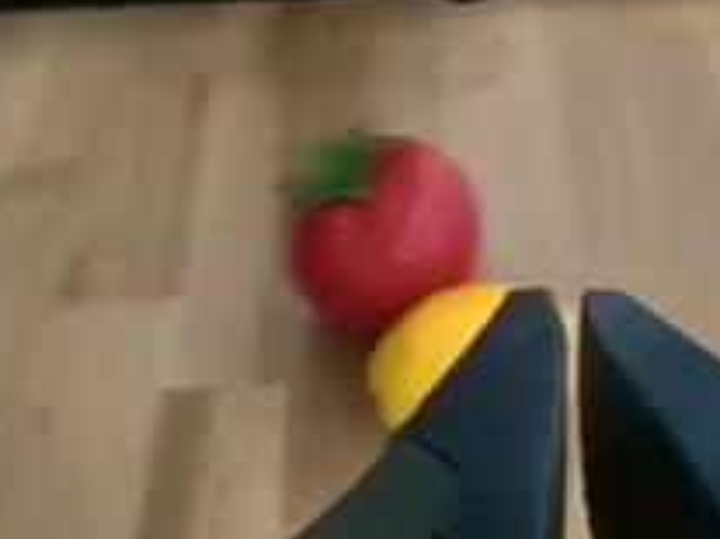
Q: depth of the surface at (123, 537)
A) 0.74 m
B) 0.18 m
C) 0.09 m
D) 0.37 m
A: D)
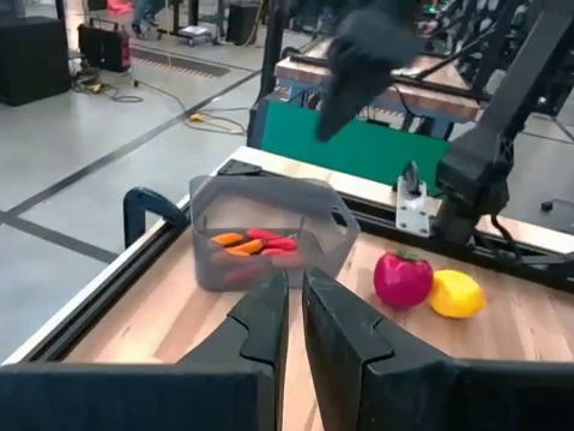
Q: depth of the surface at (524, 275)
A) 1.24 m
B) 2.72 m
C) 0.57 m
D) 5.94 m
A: C)
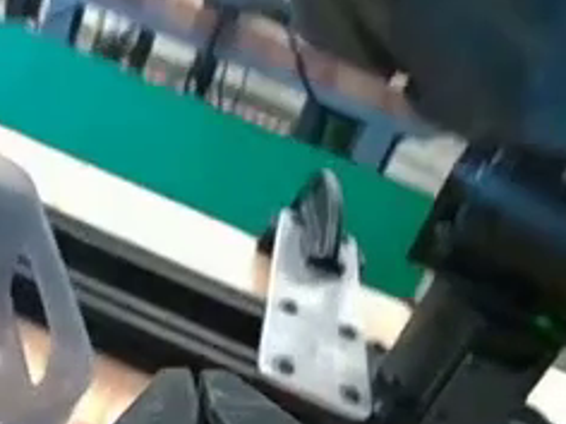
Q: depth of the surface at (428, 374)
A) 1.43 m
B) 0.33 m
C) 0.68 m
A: B)
